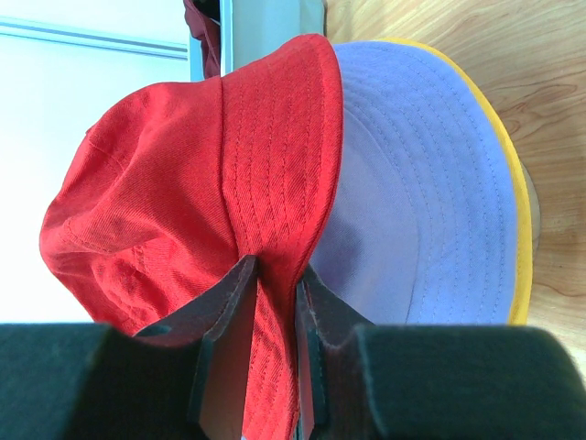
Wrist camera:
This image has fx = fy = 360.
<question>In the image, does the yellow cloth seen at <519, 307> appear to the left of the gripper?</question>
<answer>No</answer>
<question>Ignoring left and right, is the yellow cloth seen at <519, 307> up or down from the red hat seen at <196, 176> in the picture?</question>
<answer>down</answer>
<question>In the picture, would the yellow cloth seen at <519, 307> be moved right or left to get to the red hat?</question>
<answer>left</answer>
